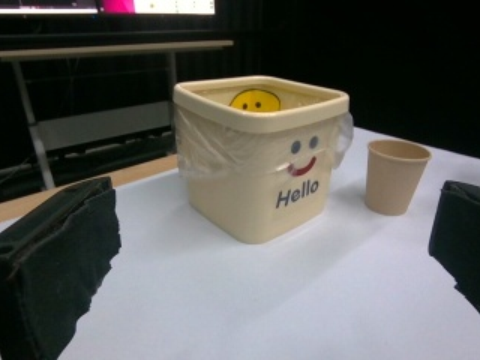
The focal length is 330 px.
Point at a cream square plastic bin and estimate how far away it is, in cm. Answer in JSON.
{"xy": [263, 126], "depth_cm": 29.2}
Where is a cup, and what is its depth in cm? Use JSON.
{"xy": [384, 191], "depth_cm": 40.1}
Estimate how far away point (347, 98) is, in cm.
36.0
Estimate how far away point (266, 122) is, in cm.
29.2
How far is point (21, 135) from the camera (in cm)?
181.5
